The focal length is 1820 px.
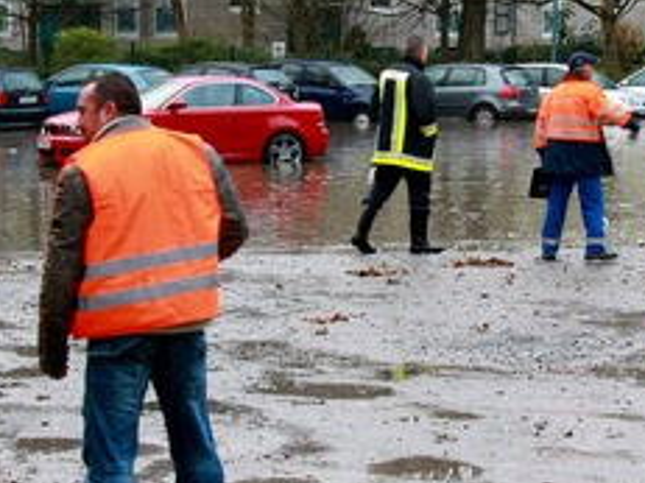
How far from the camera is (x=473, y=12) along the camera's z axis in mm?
52248

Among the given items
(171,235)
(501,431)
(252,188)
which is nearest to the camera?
(171,235)

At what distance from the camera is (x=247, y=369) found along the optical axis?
35.1 feet

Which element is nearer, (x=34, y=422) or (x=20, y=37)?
(x=34, y=422)

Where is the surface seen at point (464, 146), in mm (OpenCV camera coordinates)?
(2712, -1808, 34596)

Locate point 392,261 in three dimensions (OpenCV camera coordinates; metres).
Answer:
(0.61, 0.17, 15.99)

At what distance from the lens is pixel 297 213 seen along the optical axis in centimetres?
2082

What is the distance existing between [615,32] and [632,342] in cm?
4129

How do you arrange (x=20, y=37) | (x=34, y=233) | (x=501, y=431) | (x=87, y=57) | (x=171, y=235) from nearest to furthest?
(x=171, y=235) < (x=501, y=431) < (x=34, y=233) < (x=87, y=57) < (x=20, y=37)

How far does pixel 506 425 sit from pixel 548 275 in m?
5.97

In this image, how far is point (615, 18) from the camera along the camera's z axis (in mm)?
48973

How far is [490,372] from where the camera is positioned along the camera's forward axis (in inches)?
418

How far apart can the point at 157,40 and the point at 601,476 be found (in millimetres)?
52078

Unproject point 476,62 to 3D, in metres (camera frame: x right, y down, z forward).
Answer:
(4.13, -4.81, 48.78)

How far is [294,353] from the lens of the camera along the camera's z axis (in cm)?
1128

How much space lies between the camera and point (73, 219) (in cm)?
605

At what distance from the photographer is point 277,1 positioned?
56091 millimetres

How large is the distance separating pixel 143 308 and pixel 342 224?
1352 centimetres

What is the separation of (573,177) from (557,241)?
1.88 ft

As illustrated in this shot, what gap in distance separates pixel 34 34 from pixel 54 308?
49.4m

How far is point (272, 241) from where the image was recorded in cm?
1781

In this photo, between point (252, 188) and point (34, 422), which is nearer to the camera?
point (34, 422)

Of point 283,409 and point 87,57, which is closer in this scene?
point 283,409
